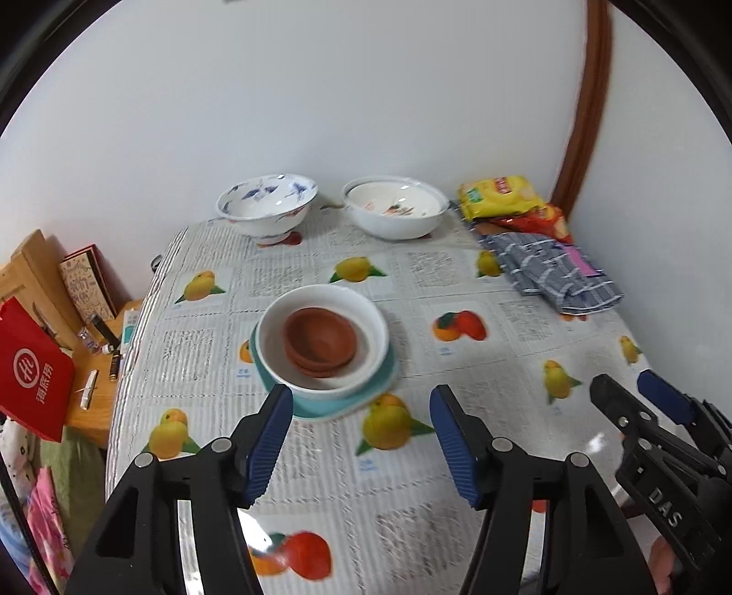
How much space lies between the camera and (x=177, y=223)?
1.662ft

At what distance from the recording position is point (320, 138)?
1.518 feet

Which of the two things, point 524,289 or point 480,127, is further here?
point 480,127

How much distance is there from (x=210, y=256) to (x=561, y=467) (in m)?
0.523

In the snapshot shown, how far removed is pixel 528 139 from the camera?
500 mm

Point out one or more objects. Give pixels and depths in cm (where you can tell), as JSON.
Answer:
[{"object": "fruit-print lace tablecloth", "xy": [480, 366]}, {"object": "glossy white ceramic bowl", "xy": [323, 341], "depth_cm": 27.3}, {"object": "teal rectangular plate", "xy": [334, 402], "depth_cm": 24.9}]

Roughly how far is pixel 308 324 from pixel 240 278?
7.74 inches

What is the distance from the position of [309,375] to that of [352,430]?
2.95 inches

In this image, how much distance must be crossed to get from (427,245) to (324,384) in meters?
0.333

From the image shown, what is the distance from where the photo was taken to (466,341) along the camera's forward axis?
0.350 meters

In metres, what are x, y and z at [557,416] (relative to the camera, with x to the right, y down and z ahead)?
(0.247, 0.124, 0.275)

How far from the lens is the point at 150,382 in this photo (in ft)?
0.904

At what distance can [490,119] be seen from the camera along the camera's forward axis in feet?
1.517

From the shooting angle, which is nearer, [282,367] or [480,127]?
[282,367]

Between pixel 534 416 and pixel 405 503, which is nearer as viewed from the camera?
pixel 405 503

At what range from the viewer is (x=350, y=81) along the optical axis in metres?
0.382

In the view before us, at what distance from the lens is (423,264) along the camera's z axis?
441 mm

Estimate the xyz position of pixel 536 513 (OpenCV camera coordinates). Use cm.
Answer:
(18.5, 20.6, 20.0)
